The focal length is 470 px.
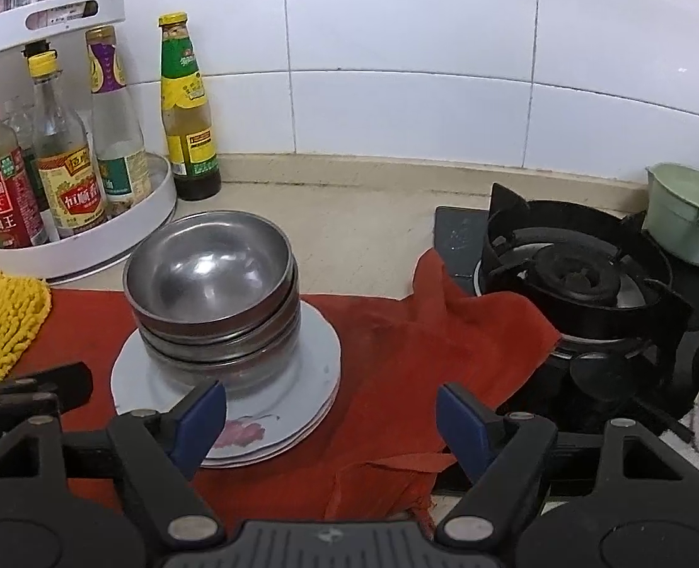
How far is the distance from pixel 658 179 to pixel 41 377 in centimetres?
61.3

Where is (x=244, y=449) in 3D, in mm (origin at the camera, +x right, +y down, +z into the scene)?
(-65, 105, 280)

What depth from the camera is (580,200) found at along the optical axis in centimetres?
61.1

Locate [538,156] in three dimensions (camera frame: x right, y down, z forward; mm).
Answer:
(264, -176, 603)

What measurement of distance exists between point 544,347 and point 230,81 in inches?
21.20

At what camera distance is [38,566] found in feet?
0.133

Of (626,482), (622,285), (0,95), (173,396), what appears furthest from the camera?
(0,95)

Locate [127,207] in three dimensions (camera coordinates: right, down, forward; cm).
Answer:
(-26.3, -9.1, 51.0)

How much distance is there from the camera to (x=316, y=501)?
0.272m

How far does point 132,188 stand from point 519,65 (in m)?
0.506

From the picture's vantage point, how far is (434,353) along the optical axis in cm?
34.8

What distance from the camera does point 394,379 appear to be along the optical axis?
1.111ft

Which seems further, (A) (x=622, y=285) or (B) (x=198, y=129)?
(B) (x=198, y=129)

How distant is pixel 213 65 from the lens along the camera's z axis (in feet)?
1.965

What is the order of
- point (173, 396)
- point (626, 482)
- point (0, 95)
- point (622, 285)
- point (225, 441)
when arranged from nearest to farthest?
point (626, 482), point (225, 441), point (173, 396), point (622, 285), point (0, 95)

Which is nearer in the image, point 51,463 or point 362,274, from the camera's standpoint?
point 51,463

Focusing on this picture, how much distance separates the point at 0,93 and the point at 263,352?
1.937 feet

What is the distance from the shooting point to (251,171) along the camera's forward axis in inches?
26.49

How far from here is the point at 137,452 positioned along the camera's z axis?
0.249ft

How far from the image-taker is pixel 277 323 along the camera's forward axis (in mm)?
290

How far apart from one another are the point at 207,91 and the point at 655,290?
616 millimetres

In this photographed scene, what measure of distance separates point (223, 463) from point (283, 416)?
51 millimetres

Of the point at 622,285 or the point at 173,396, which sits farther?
the point at 622,285
